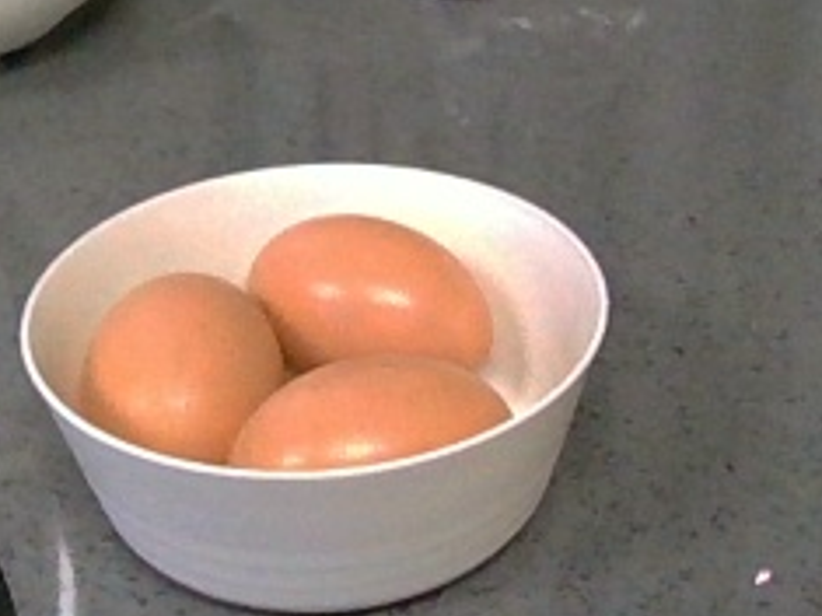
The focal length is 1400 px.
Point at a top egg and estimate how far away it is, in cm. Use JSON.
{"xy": [348, 288], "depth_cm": 30.0}
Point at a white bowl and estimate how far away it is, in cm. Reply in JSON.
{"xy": [348, 540], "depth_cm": 24.9}
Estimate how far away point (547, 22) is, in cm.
55.1
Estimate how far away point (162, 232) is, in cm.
31.6
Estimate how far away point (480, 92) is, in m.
0.495
